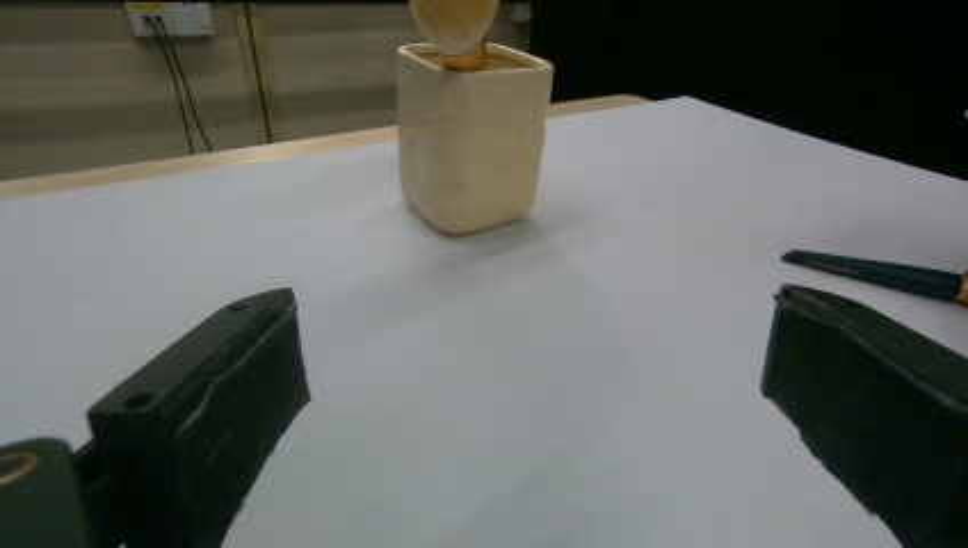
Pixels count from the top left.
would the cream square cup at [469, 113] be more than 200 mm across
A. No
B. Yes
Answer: A. No
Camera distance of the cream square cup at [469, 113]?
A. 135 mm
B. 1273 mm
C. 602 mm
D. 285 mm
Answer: D. 285 mm
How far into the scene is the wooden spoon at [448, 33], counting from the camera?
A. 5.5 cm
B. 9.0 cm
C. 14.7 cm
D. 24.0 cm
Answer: D. 24.0 cm
